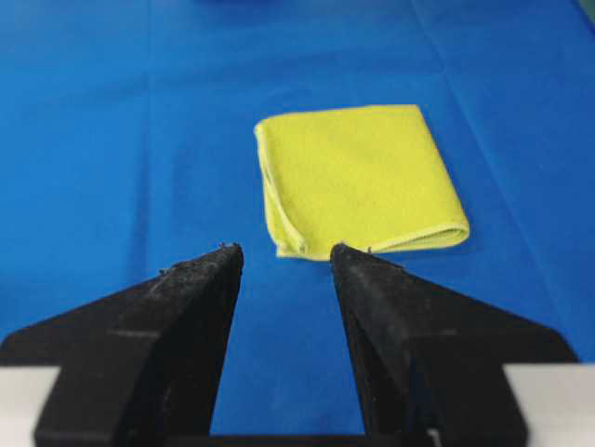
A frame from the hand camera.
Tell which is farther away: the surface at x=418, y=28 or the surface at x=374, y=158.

surface at x=418, y=28

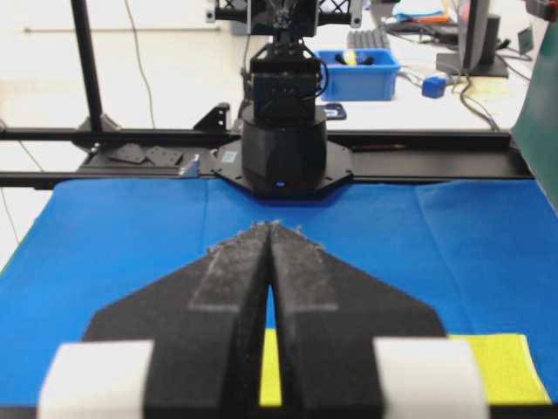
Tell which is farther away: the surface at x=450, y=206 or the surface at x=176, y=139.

surface at x=176, y=139

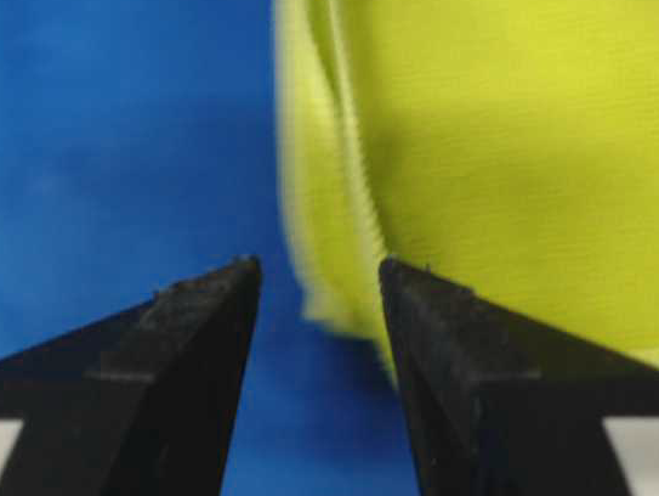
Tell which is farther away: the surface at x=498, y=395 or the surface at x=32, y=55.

surface at x=32, y=55

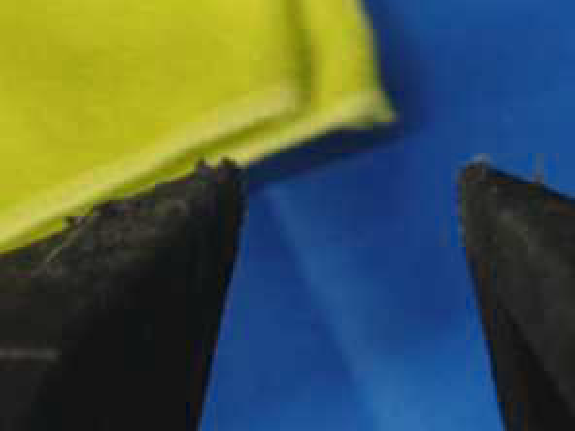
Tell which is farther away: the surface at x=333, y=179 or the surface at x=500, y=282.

surface at x=333, y=179

